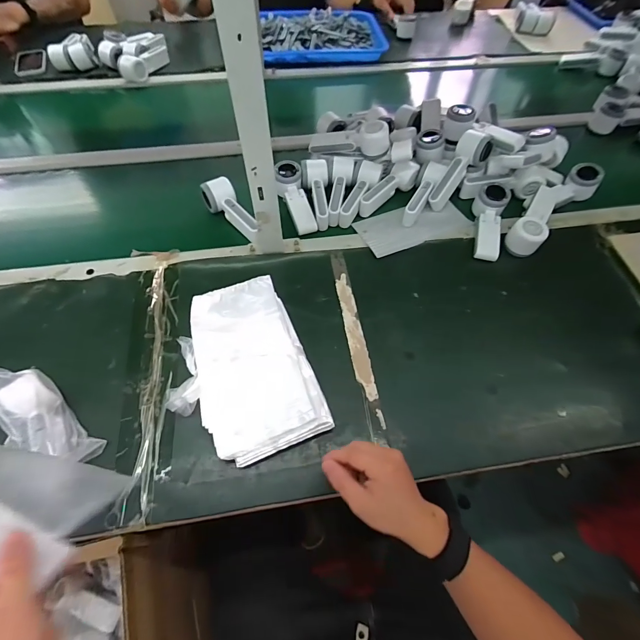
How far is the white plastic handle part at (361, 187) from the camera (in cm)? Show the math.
Edges: (373, 162), (345, 228)
Real size ≈ 14.5 cm
Size in the image = √((373 − 345)² + (228 − 162)²) = 72 px
Focal length ≈ 340 px
Distance from the camera = focal length × real size / size in the image = 340 × 14.5 / 72 = 68.5 cm
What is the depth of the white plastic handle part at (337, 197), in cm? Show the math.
Edges: (341, 156), (336, 226)
Real size ≈ 14.2 cm
Size in the image = √((341 − 336)² + (226 − 156)²) = 70 px
Distance from the camera = focal length × real size / size in the image = 340 × 14.2 / 70 = 69.0 cm
